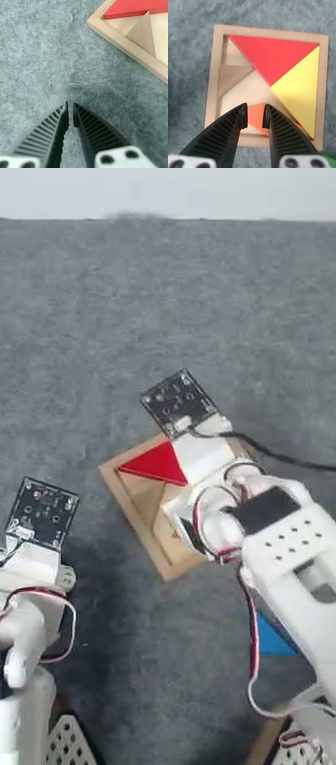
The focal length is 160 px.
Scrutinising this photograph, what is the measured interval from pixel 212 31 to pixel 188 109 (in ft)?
0.282

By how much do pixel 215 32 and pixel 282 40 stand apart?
0.232 feet

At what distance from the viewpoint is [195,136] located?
0.165 metres

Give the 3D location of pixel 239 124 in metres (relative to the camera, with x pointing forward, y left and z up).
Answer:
(0.110, 0.009, -0.028)

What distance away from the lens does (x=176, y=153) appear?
0.162 meters

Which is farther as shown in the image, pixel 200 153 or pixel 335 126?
pixel 335 126

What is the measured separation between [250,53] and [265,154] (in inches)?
4.13

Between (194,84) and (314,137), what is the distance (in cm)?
13.4

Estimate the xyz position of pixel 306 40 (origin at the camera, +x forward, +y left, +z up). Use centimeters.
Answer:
(16.7, -5.7, 4.6)

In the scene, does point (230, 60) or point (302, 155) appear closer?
point (302, 155)

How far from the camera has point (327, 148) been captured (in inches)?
6.50

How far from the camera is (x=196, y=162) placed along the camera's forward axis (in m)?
0.072

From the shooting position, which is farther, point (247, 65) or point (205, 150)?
point (247, 65)

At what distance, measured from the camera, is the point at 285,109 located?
0.166 m

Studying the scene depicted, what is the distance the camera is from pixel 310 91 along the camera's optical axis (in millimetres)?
162

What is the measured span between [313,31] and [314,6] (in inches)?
1.12

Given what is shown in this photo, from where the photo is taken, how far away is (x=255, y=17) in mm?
172

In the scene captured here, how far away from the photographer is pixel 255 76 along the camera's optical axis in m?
0.169

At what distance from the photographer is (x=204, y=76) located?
6.61 inches

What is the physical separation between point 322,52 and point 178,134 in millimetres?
170

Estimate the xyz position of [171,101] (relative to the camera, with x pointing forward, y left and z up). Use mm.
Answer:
(165, 83, -18)
